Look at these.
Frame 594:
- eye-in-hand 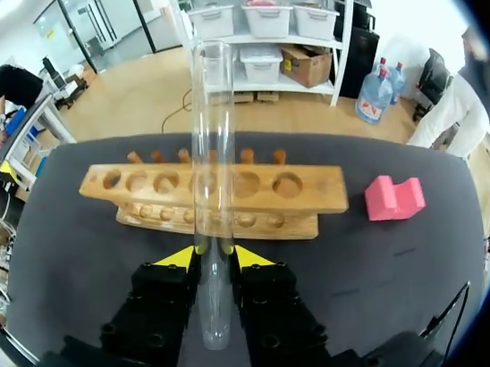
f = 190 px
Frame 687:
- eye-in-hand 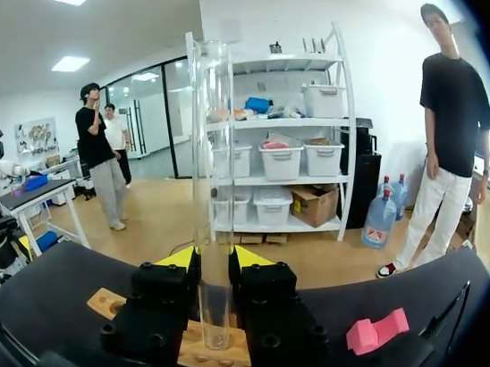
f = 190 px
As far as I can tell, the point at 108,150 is 1623 mm from the camera.
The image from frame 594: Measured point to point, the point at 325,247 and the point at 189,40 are 1385 mm apart.
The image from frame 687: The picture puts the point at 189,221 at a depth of 2010 mm.
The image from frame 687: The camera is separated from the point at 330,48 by 1348 mm.
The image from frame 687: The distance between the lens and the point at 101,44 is 1859 mm.
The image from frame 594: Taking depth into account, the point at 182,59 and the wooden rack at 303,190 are 2774 mm apart.
